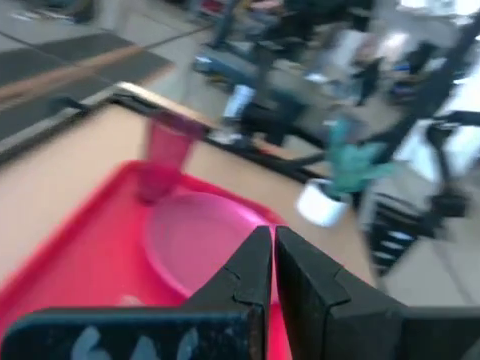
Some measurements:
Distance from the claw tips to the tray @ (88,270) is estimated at 42.7 centimetres.
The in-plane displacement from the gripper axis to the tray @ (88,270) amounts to 23.0 centimetres left and 21.5 centimetres down.
